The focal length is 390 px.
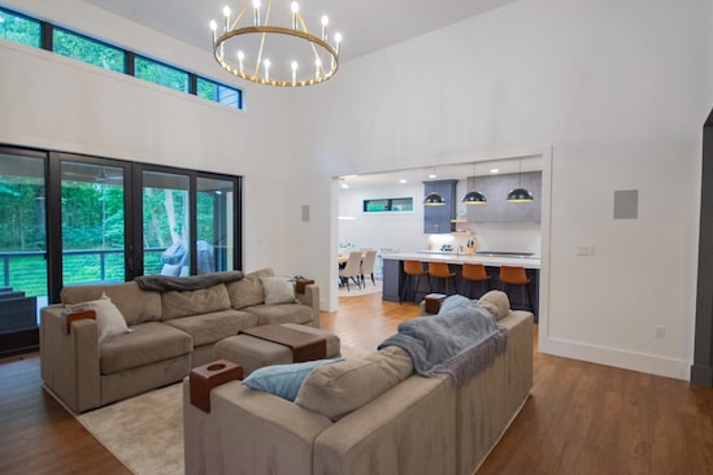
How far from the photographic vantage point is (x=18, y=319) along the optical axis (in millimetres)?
4174

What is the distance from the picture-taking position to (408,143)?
5576 mm

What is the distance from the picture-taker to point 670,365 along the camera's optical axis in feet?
12.2

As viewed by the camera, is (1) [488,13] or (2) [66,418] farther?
(1) [488,13]

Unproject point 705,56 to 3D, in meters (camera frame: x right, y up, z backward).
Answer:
(3.13, 1.62, -3.52)

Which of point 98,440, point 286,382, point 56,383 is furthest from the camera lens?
point 56,383

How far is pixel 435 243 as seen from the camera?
10.0m

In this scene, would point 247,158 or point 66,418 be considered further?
point 247,158

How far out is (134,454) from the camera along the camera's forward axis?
234 cm

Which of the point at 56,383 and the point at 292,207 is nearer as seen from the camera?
the point at 56,383

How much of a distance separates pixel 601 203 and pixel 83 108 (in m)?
5.93

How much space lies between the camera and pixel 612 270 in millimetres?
4027

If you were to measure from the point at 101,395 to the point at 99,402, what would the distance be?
6 centimetres

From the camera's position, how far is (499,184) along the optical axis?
27.6ft

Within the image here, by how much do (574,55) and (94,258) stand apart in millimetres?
6049

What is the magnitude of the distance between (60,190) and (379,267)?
26.9ft

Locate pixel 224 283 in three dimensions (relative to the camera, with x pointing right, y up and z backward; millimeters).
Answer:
(-1525, -532, -4423)

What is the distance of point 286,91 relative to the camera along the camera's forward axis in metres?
7.05

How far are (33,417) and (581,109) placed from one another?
18.4ft

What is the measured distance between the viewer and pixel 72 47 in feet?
14.9

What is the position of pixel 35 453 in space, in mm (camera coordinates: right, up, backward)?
(-1962, -1323, -2328)

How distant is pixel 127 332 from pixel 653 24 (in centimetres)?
565

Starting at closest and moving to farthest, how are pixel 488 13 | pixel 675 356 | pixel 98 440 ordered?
pixel 98 440 → pixel 675 356 → pixel 488 13
